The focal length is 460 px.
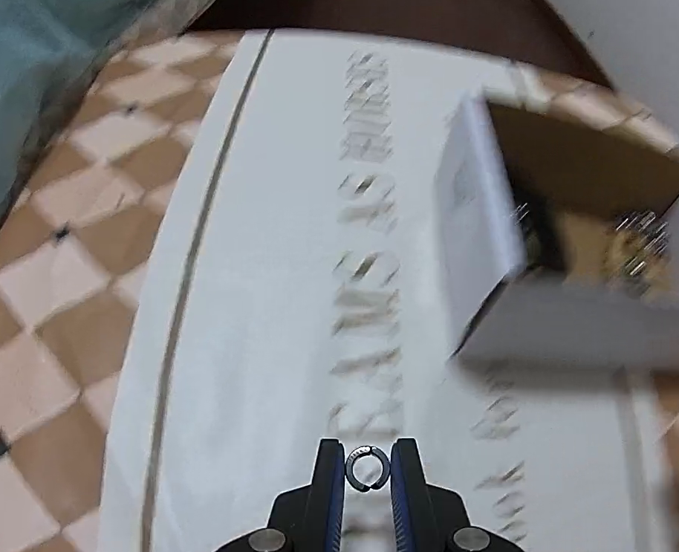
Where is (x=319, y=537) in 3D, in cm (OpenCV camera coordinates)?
(-0.5, 5.2, 8.0)

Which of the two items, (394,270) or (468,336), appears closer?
(468,336)

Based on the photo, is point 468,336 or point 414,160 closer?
point 468,336

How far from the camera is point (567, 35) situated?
1.49 m

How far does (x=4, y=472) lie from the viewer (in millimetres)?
147

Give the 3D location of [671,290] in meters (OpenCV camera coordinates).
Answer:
(0.215, 0.002, 0.241)

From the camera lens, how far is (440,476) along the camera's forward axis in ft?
0.55

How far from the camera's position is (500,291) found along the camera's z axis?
0.497ft

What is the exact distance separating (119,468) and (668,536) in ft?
0.85

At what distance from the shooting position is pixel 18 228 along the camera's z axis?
0.727 ft

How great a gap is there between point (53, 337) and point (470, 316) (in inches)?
7.50

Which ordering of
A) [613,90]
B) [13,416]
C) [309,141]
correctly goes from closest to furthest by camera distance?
[13,416]
[309,141]
[613,90]

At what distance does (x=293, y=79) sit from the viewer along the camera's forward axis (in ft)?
1.05

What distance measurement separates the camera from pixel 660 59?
95.4 centimetres

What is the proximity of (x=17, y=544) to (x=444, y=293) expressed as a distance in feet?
0.76

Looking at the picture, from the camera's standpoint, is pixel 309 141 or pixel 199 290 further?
pixel 309 141

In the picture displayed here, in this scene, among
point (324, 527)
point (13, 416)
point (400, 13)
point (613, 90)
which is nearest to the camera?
point (324, 527)

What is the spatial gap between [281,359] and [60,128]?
24.6cm

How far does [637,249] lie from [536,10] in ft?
6.81

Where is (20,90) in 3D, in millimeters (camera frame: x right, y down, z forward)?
(-200, -124, 218)

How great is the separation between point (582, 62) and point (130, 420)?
1789 mm

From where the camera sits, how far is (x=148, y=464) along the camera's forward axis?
0.526 feet

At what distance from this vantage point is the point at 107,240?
0.22 m
